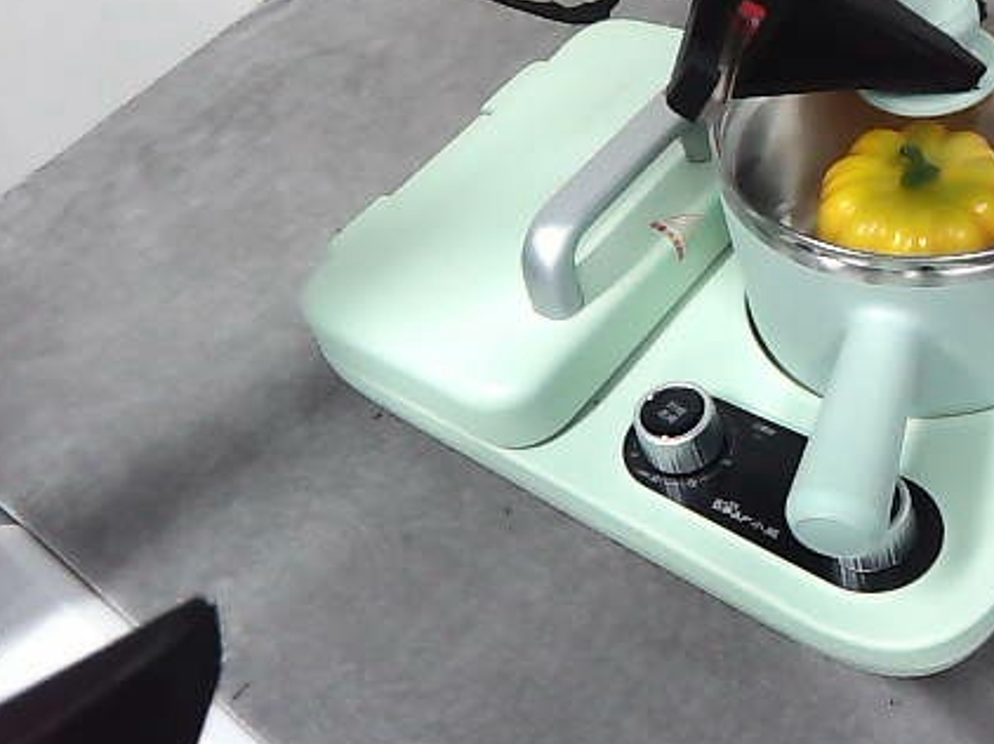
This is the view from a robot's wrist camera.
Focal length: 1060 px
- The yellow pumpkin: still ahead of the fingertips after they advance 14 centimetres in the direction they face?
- yes
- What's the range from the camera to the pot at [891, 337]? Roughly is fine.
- about 37 centimetres
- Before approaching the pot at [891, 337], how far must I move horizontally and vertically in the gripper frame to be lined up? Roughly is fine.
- 10 centimetres right and 5 centimetres down
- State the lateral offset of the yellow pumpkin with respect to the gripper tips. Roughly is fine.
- 12 centimetres right
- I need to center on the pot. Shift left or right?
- right
